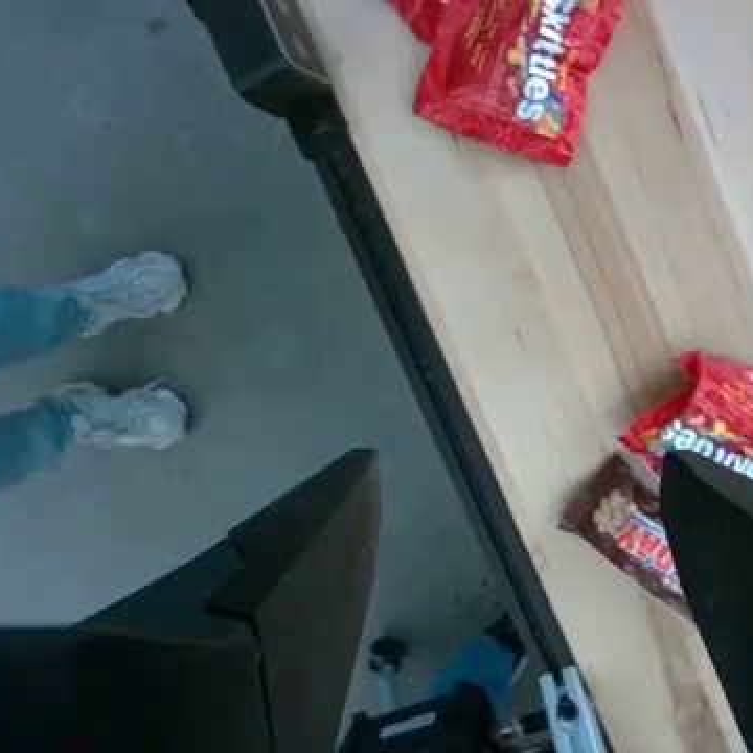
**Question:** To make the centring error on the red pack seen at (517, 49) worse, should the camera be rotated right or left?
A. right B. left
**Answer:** B.

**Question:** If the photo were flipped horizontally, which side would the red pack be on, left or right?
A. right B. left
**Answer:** B.

